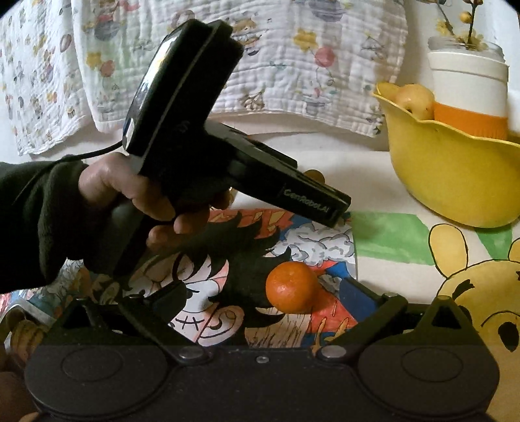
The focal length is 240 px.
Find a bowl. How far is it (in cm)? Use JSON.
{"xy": [455, 181], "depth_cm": 14.4}
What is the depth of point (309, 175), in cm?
23.6
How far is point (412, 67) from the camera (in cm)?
21.9
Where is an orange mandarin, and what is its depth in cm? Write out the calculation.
Position in the image: (291, 287)
Opposite edges: (267, 276), (316, 298)
Apparent size = √((316 - 267)² + (298 - 276)²) = 54 px
Actual size ≈ 3.3 cm
Distance = focal length · actual size / apparent size = 240 · 3.3 / 54 = 14.7 cm
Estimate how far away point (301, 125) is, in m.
0.316
